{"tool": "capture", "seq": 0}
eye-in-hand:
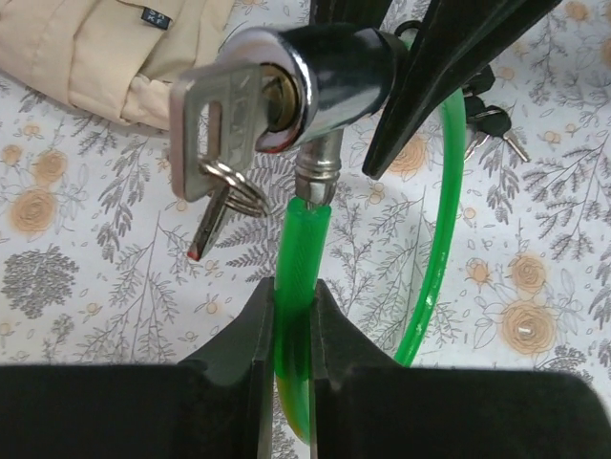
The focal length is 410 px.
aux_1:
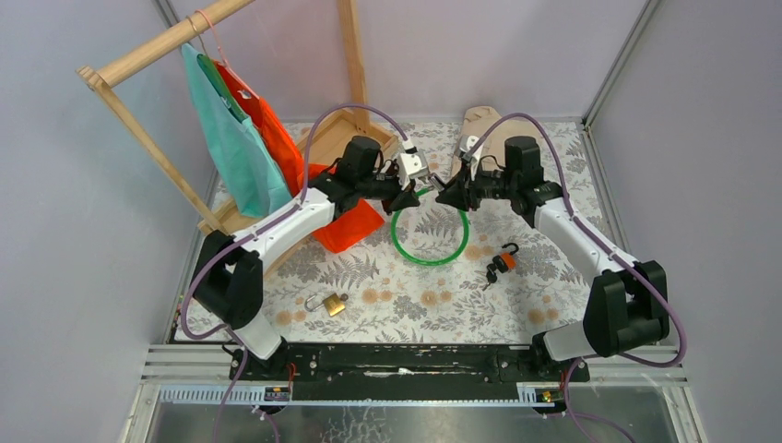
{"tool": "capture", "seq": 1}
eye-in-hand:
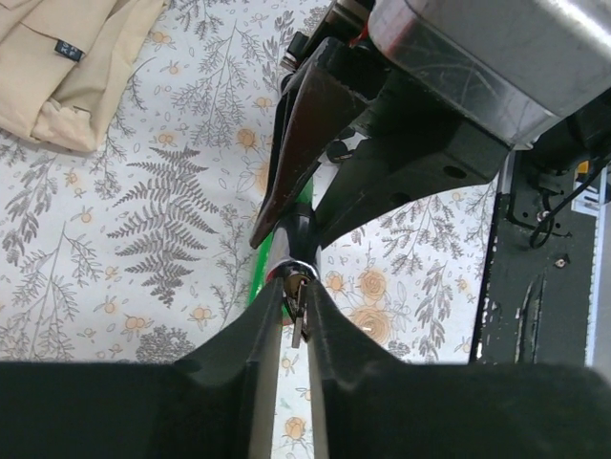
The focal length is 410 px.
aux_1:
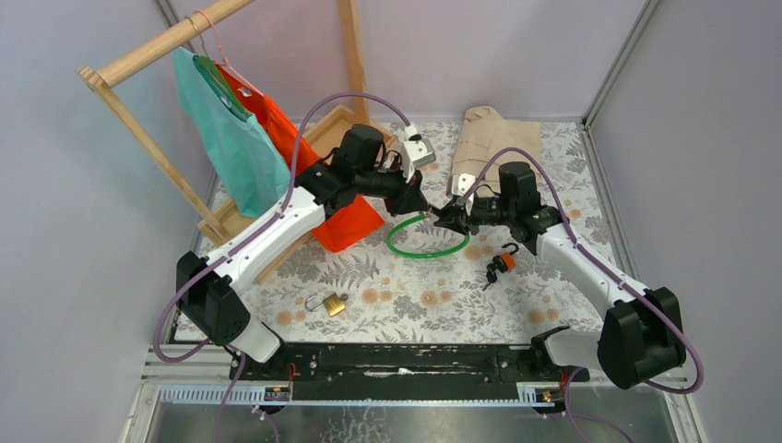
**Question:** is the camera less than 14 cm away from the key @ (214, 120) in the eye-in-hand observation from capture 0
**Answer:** Yes

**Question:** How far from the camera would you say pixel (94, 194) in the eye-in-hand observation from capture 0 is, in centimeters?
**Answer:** That's 34.4 cm.

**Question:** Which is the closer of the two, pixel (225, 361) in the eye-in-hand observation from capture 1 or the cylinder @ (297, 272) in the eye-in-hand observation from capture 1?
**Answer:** That would be pixel (225, 361) in the eye-in-hand observation from capture 1.

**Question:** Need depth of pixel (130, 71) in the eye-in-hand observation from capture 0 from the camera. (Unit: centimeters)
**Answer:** About 32.0 cm from the camera.

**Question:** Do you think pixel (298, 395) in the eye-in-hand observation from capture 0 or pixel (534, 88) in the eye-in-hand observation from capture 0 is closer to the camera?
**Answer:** Closer: pixel (298, 395) in the eye-in-hand observation from capture 0

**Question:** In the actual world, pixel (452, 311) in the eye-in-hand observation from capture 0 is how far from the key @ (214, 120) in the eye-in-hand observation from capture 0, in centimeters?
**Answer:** About 29.6 cm apart.

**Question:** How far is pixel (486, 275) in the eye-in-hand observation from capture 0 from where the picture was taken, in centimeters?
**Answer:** I'd estimate 32.4 cm.

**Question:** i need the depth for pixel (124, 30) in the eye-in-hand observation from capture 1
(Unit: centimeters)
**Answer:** Pixel (124, 30) in the eye-in-hand observation from capture 1 sits about 41.1 cm away.

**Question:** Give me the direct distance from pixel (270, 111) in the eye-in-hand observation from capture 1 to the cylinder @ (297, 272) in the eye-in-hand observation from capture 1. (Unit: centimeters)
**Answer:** Around 32.2 cm, point to point.

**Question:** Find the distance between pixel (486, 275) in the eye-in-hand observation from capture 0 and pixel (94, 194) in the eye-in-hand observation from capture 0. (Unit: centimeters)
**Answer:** Straight line: 32.8 cm.

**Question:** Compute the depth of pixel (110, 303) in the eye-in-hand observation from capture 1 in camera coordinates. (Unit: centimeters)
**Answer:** Roughly 37.0 cm from the viewpoint.

